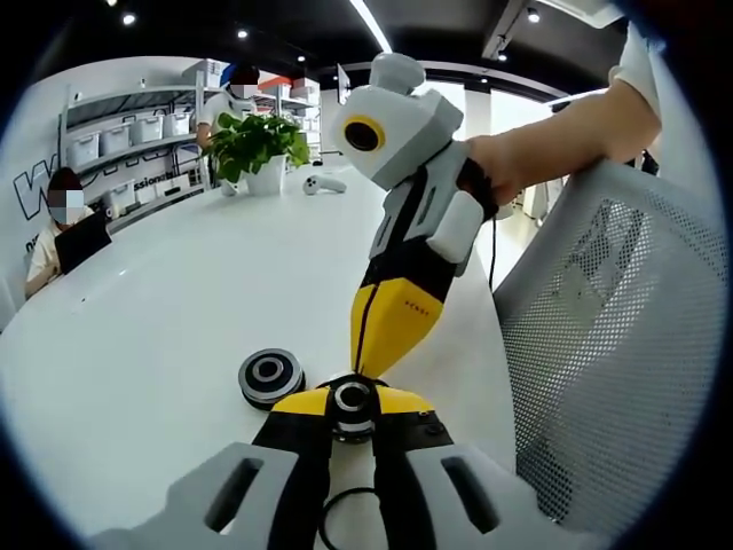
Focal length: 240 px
Can you see whether the small round metal wheel near x=353, y=414 or point x=254, y=167 is farther from the camera?
point x=254, y=167
Please report the distance between the lens and point x=197, y=426. Give it in cm.
approx. 10.8 cm
What's the length of the vector from point x=535, y=401 to the small round metal wheel near x=353, y=414, in cm?
approx. 13.2 cm
Which is the more distant of point x=333, y=256 and point x=462, y=385?
point x=333, y=256
Distance of point x=474, y=211 relative to point x=282, y=95, in cm?
approx. 411.9 cm
What's the depth to point x=282, y=95, in cm?
approx. 282.4 cm
